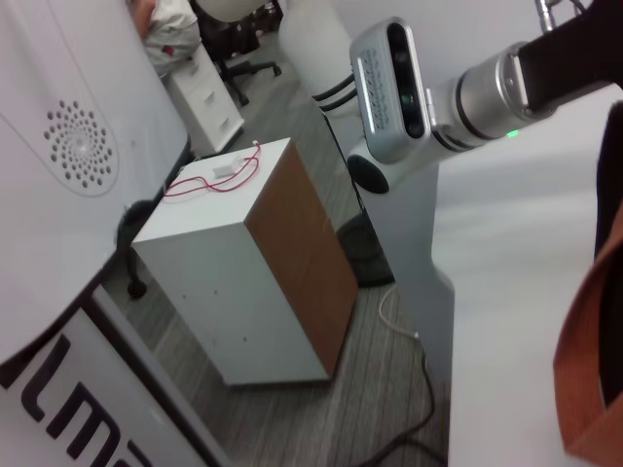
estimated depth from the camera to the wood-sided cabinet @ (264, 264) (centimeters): 120.0
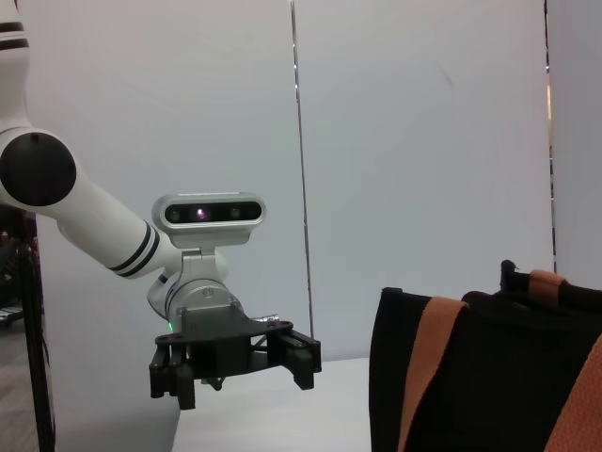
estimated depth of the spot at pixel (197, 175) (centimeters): 85.4
